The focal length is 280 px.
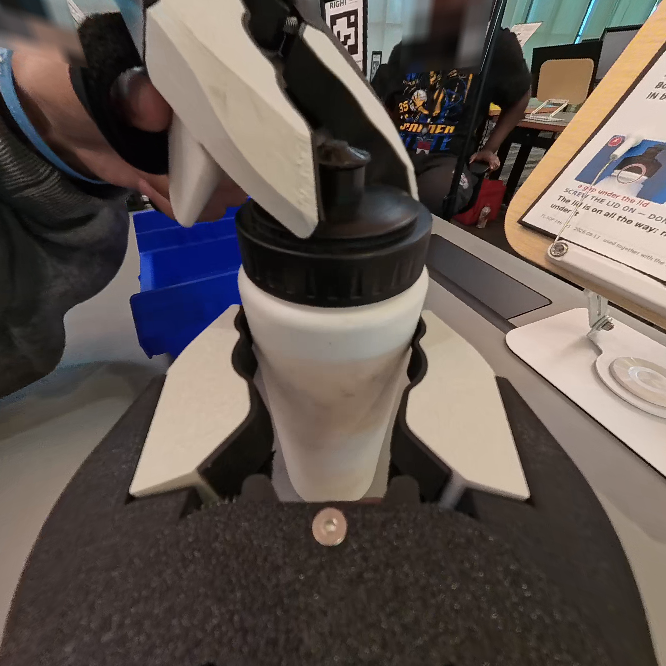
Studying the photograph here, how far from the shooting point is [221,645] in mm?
37

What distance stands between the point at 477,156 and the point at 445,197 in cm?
38.6

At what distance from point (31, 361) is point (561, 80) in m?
2.927

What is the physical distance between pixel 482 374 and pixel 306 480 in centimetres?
11.8

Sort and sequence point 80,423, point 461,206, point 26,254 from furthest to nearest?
point 461,206 → point 80,423 → point 26,254

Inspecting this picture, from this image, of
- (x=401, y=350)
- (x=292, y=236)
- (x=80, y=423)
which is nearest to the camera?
(x=292, y=236)

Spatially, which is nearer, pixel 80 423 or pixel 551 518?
pixel 551 518

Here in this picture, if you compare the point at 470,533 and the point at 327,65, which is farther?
the point at 327,65

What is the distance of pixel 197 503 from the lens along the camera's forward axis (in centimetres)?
6.0

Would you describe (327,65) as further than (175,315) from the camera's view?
No

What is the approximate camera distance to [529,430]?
0.233 feet

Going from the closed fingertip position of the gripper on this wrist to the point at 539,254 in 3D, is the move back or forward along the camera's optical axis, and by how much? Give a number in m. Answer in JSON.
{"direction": "forward", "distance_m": 0.107}

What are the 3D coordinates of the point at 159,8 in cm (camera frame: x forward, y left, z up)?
(6.0, 3.7, 7.0)

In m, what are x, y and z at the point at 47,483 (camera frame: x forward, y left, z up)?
(0.220, 0.224, -0.118)

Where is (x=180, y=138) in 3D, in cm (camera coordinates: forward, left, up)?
(8.7, 4.8, 6.1)

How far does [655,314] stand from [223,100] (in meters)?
0.275

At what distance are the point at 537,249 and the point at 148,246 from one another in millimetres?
464

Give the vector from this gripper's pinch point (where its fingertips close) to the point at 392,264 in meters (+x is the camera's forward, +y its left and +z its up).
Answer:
(-0.066, -0.017, 0.008)

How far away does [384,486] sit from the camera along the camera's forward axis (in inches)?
8.62

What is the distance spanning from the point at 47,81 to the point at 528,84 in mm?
1728

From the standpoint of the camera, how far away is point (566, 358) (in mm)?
312

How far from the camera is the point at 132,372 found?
30.1 cm

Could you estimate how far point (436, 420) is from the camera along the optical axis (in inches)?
2.89

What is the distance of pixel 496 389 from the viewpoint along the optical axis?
8.3 cm

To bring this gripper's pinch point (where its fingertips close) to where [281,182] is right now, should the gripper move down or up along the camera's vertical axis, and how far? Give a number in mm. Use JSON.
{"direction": "up", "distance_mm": 25}

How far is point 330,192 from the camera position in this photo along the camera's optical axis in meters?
0.079

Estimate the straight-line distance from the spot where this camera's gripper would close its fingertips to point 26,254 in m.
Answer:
0.200
